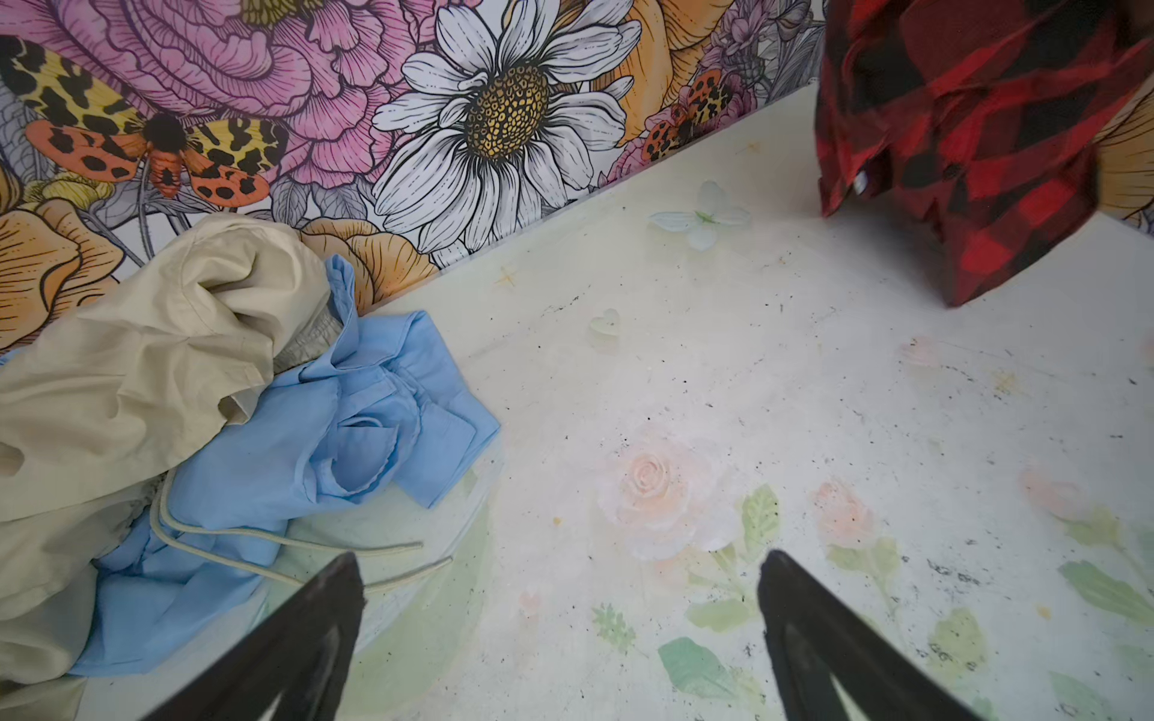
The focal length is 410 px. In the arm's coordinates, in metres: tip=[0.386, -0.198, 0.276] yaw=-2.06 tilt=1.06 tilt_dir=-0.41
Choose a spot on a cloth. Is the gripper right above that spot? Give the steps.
Cloth: pixel (967, 98)
Where the gripper would land: (604, 619)
Error right in the image ≈ 0.291 m
Error up in the image ≈ 0.293 m
Image right, in the arm's axes = (cos(yaw), sin(yaw)) = (cos(-2.06), sin(-2.06)) = (-0.470, -0.883)
Image up, in the arm's axes = (-sin(yaw), cos(yaw)) = (0.883, -0.470)
Move = error right × image right + error up × image up = 0.291 × (-0.470, -0.883) + 0.293 × (0.883, -0.470) = (0.122, -0.395) m
Goal = tip + move = (0.386, -0.198) + (0.122, -0.395) = (0.508, -0.593) m
Length of the move = √(0.122² + (-0.395)²) = 0.413 m
Lined up (within 0.02 m)? 0.413 ≥ 0.02, so no
